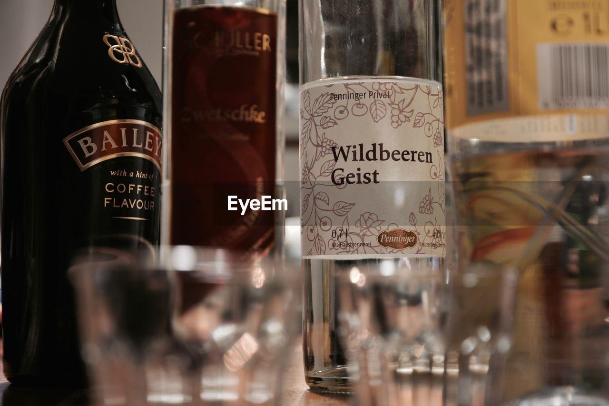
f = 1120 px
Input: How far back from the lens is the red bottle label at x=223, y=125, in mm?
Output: 582
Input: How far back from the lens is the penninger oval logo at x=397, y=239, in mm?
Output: 518
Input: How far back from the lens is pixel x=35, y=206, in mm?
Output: 546
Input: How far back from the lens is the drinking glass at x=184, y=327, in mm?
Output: 391
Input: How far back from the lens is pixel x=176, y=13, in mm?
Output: 604
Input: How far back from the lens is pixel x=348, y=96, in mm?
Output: 527
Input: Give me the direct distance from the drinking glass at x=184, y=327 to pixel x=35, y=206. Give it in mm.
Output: 184
